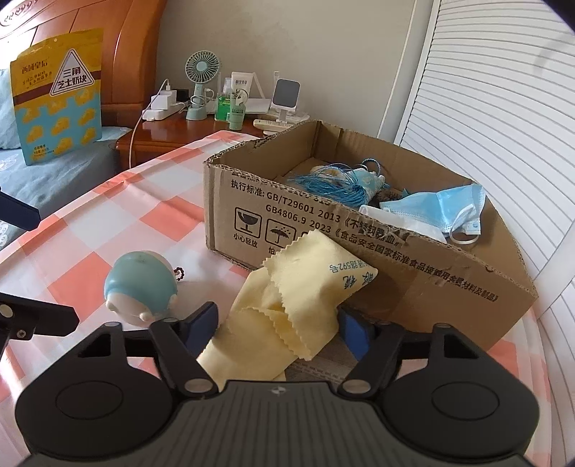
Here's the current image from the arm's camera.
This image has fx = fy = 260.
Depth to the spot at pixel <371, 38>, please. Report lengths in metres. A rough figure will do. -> 0.67 m.
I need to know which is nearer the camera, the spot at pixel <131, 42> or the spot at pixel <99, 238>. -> The spot at pixel <99, 238>.
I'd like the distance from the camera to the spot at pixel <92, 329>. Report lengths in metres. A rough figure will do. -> 0.14 m.
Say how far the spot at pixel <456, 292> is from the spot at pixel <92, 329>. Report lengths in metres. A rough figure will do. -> 0.24 m.
